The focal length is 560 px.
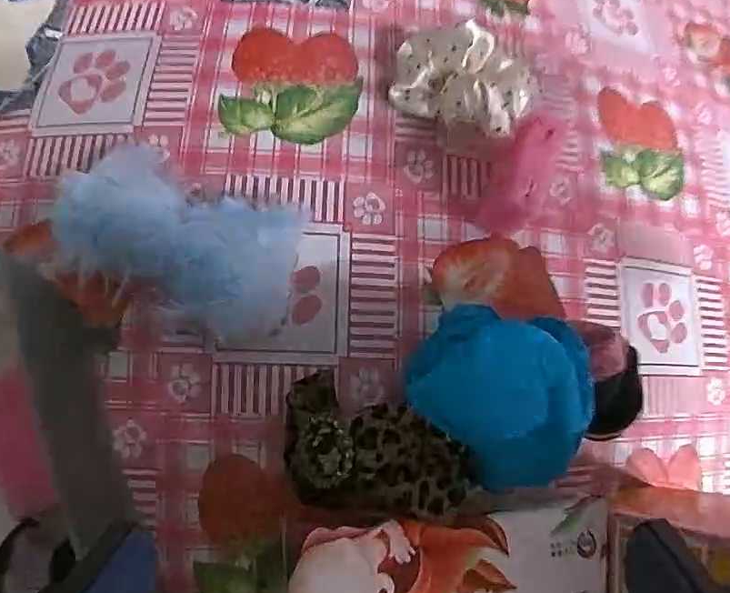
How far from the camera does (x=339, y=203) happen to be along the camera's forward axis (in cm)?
30.4

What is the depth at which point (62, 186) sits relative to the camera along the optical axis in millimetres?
241

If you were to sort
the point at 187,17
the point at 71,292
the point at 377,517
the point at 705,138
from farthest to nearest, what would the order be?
the point at 705,138, the point at 187,17, the point at 71,292, the point at 377,517

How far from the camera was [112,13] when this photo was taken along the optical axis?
0.996 ft

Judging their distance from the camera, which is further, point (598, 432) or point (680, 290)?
point (680, 290)

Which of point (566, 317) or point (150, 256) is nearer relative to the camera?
point (150, 256)

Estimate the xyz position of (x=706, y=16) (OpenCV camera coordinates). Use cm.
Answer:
(31.9, -28.1, 41.4)

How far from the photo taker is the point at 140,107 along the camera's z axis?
29.3 cm

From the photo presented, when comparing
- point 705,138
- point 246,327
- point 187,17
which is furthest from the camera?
point 705,138

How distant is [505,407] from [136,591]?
0.490 ft

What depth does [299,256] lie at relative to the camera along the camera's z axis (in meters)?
0.292

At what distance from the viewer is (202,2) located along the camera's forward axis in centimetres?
31.7

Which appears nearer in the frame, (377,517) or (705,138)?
(377,517)

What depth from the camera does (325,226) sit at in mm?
299

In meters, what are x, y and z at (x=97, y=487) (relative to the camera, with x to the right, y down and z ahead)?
(-0.113, 0.077, 0.204)

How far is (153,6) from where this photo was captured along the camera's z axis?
31.0 cm

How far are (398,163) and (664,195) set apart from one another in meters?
0.194

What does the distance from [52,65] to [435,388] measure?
298 mm

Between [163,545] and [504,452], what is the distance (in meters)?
0.175

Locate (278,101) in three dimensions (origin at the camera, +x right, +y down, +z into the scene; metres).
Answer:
(-0.050, -0.114, 0.309)

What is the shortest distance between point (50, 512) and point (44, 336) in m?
0.093

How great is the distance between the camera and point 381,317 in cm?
29.3

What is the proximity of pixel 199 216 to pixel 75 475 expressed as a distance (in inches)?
5.09
